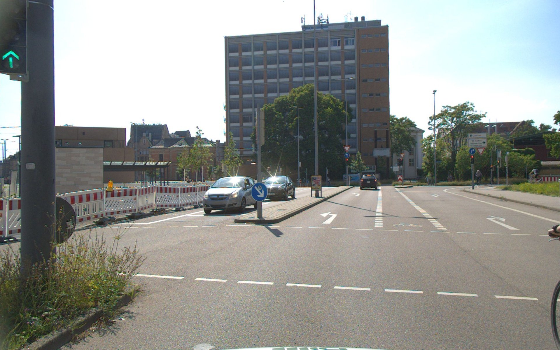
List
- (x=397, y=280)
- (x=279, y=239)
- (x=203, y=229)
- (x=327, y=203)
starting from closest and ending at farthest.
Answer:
(x=397, y=280)
(x=279, y=239)
(x=203, y=229)
(x=327, y=203)

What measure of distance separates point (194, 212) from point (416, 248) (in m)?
12.5

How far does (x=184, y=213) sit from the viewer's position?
20.4 metres

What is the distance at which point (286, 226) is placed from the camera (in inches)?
549

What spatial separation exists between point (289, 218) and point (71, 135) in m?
48.2

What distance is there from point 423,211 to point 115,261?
16.2 m

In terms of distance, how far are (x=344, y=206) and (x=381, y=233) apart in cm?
1009

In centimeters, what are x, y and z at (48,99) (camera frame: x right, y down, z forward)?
(-252, -74, 503)

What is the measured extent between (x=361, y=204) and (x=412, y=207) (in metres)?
3.27

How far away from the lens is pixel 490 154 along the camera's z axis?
7845 cm

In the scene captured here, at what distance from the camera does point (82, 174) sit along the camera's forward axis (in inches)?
873

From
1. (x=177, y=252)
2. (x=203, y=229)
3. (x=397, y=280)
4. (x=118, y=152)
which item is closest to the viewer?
(x=397, y=280)

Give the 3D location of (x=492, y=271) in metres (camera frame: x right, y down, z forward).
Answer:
(3.38, 1.54, 7.65)

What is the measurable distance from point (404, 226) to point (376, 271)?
6.81 meters

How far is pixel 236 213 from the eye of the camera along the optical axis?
61.6 feet

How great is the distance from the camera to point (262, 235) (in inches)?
475

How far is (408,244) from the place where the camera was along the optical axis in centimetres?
1047

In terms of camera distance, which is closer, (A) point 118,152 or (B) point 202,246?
(B) point 202,246

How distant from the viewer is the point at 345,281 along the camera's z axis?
22.3 feet

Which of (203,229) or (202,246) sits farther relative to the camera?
(203,229)

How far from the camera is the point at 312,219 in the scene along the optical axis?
53.1 ft

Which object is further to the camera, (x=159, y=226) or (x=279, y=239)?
(x=159, y=226)

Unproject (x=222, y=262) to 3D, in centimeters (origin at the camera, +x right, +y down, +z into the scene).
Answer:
(-110, 152, 835)
